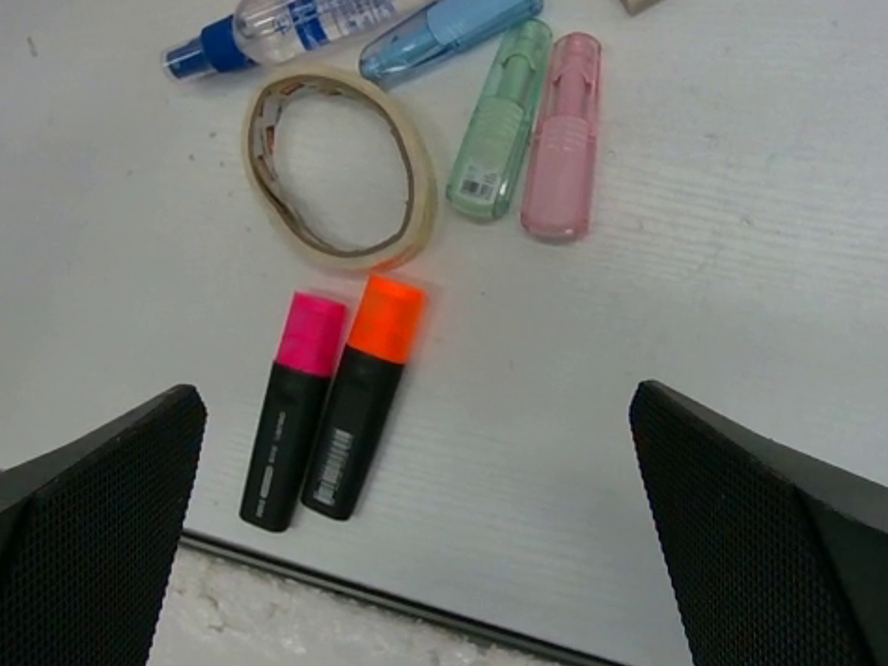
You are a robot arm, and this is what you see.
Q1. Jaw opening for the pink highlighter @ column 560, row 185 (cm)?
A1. 2.5

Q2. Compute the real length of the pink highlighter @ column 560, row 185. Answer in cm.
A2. 8.5

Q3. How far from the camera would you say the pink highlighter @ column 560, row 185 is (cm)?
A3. 29.2

